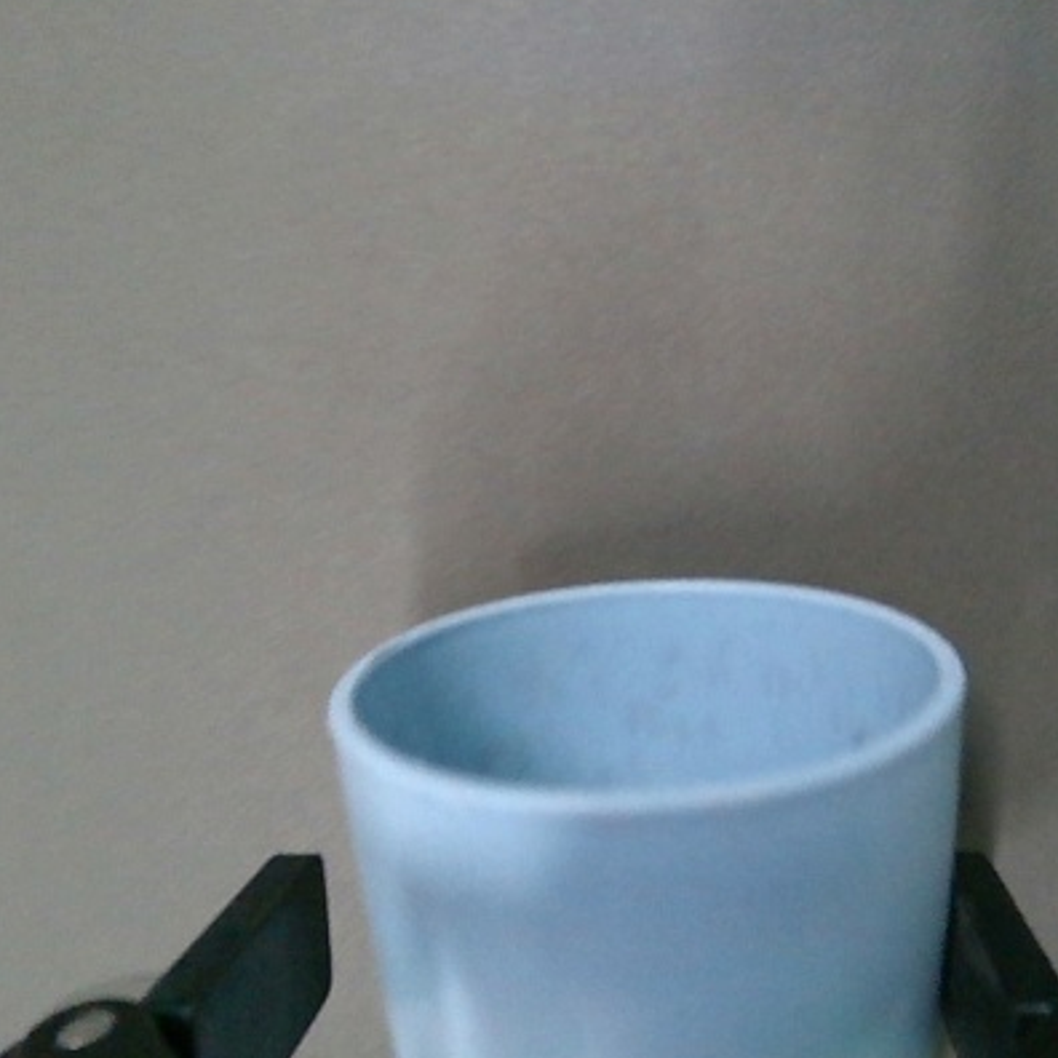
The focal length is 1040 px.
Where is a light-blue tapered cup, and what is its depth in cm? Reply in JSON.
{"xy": [653, 813], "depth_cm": 10.7}
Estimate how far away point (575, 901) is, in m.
0.11
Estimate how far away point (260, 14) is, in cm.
16.7
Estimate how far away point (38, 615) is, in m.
0.18
